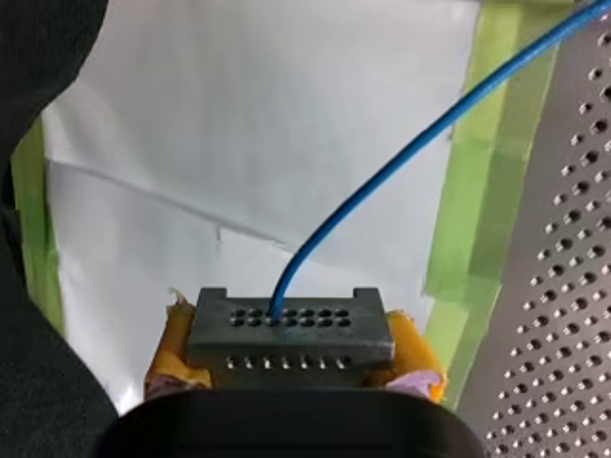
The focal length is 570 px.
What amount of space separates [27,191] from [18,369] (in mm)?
182

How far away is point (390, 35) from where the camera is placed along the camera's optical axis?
0.39m

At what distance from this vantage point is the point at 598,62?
35.4 cm

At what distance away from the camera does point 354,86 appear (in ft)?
1.35

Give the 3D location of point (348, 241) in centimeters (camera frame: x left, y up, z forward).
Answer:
(-3.4, -1.0, 45.5)

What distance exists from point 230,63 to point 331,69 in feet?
0.27

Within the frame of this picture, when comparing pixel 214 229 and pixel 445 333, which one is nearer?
pixel 445 333

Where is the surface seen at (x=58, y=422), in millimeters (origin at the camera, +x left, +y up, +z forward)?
(257, -202, 585)

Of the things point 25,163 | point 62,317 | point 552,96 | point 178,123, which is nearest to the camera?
point 552,96

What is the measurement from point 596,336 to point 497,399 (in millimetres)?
89

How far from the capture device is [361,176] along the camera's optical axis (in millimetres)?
432

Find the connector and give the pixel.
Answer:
[291, 329]

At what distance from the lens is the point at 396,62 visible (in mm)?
396

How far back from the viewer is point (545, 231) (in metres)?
0.40

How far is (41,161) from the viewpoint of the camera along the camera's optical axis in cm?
55.8

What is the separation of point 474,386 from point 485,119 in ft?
0.68

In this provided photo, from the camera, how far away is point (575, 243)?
15.38 inches

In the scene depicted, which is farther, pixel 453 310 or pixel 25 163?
pixel 25 163
